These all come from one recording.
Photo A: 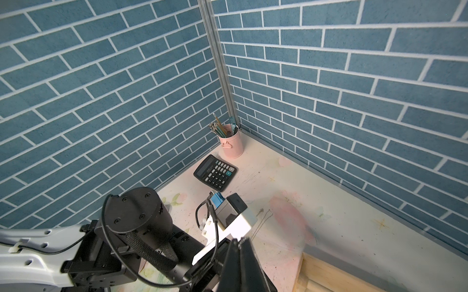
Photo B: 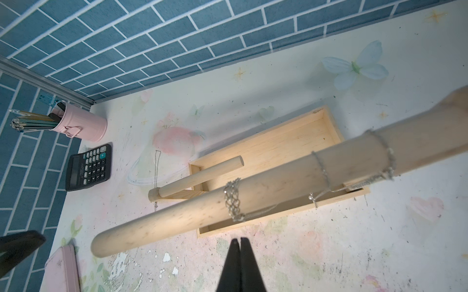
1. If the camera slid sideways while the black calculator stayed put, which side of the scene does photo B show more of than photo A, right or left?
Right
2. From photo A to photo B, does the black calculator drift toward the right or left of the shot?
Left
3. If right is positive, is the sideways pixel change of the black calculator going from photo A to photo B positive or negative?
Negative
